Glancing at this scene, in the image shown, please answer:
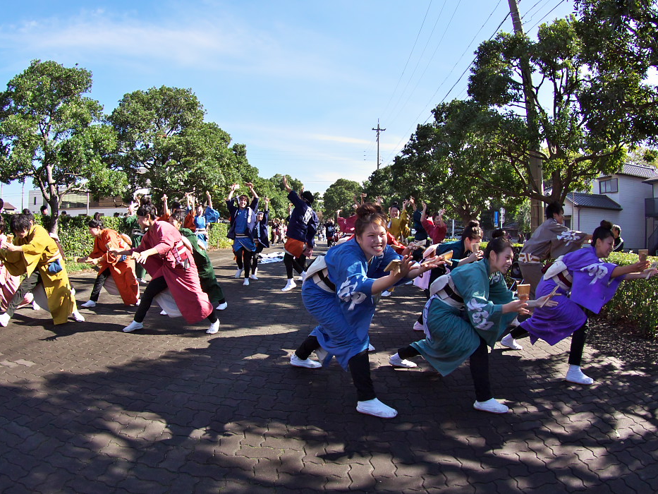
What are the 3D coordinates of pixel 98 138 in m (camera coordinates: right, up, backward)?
(-7.92, 3.72, -15.16)

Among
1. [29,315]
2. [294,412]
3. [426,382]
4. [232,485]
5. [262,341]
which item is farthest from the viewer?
[29,315]

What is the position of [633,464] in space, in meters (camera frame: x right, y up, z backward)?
(1.97, -1.41, -2.96)

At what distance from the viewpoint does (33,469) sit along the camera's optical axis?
278 centimetres

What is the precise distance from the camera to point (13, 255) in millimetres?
6122

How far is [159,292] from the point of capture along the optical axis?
19.3 feet

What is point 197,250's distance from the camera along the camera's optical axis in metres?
6.63

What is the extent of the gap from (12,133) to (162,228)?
37.3 ft

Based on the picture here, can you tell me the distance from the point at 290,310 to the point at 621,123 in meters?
5.83

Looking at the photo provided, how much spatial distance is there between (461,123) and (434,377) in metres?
6.53

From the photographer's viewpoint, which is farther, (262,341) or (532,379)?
(262,341)

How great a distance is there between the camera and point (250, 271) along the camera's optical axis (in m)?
11.5

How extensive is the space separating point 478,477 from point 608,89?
5897mm

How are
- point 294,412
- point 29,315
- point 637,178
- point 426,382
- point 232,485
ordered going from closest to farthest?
point 232,485
point 294,412
point 426,382
point 29,315
point 637,178

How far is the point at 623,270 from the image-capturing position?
406 cm

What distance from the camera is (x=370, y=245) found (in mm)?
3442

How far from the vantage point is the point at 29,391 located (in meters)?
3.96

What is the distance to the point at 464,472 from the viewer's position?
9.24 ft

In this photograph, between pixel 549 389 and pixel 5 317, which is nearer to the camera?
pixel 549 389

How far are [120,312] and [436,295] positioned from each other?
543 cm

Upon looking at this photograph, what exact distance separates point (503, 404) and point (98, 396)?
3.44 meters

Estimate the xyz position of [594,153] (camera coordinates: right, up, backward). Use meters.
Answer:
(4.40, 1.55, -7.54)

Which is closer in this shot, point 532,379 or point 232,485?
point 232,485
